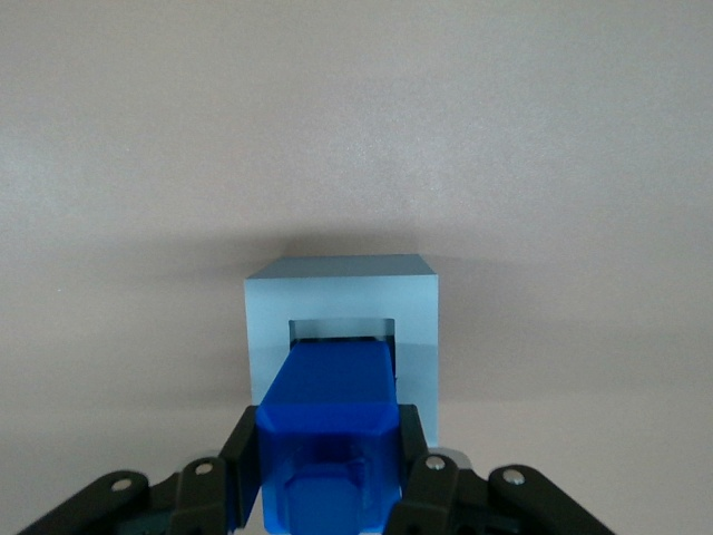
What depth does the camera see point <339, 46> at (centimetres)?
25.6 centimetres.
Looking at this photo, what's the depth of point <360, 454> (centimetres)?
13.6 centimetres.
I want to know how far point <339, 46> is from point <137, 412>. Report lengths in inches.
10.8 inches.
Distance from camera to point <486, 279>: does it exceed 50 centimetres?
No.
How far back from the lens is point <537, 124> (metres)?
0.261 metres.
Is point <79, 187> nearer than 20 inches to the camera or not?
Yes.
